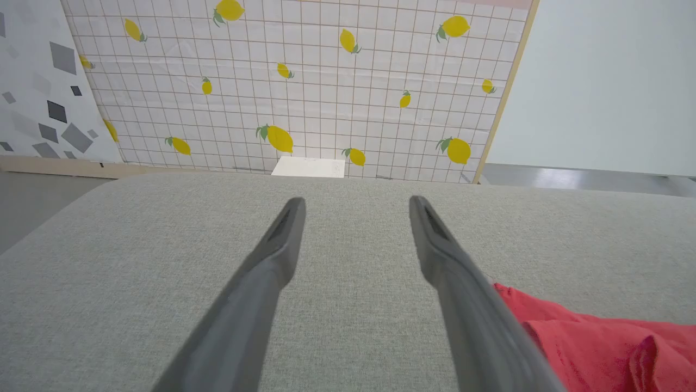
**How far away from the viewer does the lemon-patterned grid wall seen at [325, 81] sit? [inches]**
30.7 in

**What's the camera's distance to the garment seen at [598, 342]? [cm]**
15.9 cm

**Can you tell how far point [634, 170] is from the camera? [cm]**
110.3 cm

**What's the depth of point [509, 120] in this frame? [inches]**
39.6 in

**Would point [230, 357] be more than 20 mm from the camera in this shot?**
yes

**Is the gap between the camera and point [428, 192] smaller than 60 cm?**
yes

